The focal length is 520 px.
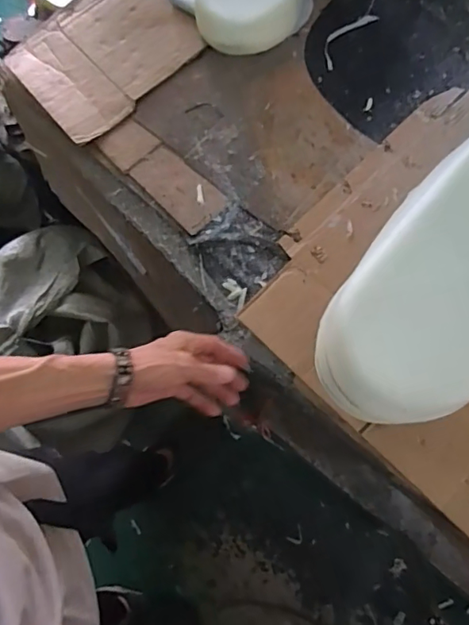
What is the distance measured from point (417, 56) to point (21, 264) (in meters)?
1.028

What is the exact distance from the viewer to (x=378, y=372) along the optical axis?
1.660ft

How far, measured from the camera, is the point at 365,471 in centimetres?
122.2

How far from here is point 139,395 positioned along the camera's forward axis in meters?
0.532

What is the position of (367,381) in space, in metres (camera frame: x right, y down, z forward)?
(0.128, 0.066, 0.509)

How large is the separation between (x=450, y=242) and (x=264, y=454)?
1014 millimetres

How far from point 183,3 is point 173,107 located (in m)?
0.201

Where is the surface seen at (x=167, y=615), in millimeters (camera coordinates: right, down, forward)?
(-164, 725, 1260)

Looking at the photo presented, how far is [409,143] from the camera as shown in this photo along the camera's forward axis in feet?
2.672

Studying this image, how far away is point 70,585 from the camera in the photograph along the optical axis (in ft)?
1.562

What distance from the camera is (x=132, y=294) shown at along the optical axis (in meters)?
1.377

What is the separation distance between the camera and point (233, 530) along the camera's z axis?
1337 millimetres

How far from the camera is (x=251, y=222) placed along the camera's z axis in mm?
806

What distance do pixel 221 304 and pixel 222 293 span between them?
0.057 feet

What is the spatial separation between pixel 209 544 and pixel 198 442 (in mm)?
252

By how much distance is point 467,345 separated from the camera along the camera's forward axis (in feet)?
1.618

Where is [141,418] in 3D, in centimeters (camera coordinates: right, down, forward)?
(-25.1, 28.4, 140.2)
